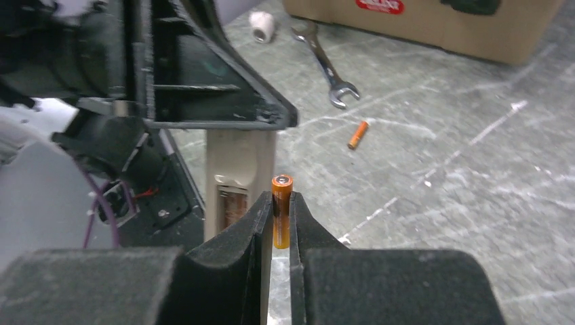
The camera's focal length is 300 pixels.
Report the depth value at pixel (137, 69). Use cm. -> 16.8 cm
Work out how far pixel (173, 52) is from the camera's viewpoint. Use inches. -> 7.0 in
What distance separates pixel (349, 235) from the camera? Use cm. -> 35.5 cm
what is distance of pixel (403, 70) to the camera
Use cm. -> 45.4 cm
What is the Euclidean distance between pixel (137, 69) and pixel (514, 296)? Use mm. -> 380 mm
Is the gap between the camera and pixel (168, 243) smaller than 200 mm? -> no
